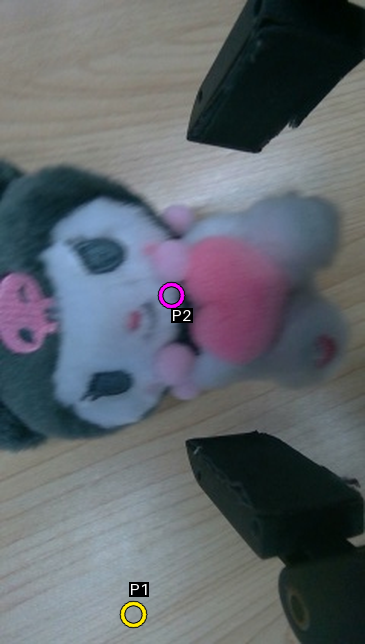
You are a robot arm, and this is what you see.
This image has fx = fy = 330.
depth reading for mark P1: 12.3 centimetres
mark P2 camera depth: 6.9 centimetres
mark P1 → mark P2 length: 12.8 centimetres
